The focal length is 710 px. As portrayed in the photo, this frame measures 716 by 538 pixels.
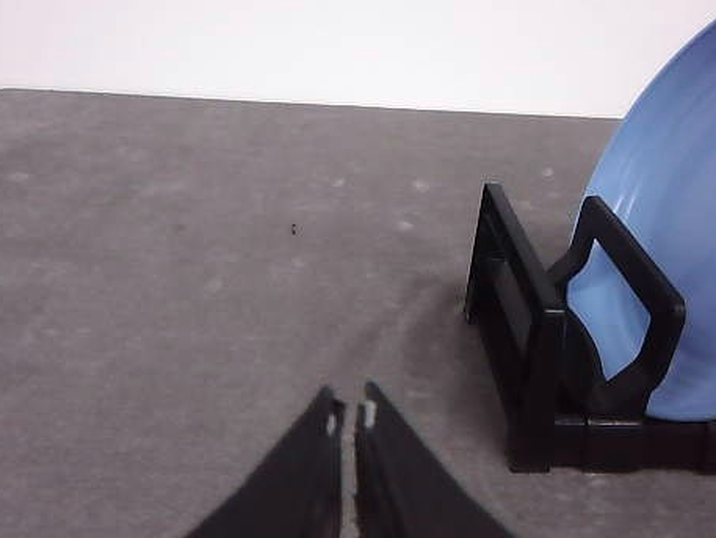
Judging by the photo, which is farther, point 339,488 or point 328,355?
point 328,355

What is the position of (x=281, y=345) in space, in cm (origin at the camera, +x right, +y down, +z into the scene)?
(-4.0, 4.0, 37.6)

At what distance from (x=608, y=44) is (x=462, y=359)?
460 mm

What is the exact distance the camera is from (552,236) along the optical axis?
50.2 centimetres

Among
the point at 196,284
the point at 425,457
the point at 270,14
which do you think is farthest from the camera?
the point at 270,14

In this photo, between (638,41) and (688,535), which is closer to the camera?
(688,535)

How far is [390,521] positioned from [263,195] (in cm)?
46.7

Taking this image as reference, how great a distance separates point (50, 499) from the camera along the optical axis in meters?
0.282

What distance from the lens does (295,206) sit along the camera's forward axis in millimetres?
523

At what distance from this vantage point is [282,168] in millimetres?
589

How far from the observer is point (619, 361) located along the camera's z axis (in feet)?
1.113

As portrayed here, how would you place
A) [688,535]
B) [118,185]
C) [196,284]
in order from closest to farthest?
[688,535]
[196,284]
[118,185]

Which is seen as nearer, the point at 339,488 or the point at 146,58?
the point at 339,488

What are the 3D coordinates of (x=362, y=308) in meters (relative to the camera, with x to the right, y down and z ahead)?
(0.003, 0.023, 0.412)

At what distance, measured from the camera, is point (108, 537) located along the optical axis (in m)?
0.269

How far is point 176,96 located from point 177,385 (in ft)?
1.499

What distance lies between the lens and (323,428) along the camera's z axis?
108mm

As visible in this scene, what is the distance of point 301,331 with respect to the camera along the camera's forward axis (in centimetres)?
38.9

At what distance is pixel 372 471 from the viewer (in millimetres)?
97

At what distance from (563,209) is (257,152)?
261 millimetres

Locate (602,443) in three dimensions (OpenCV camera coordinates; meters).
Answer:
(0.101, 0.072, 0.302)

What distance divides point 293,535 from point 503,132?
65.3 centimetres

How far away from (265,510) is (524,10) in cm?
67.9
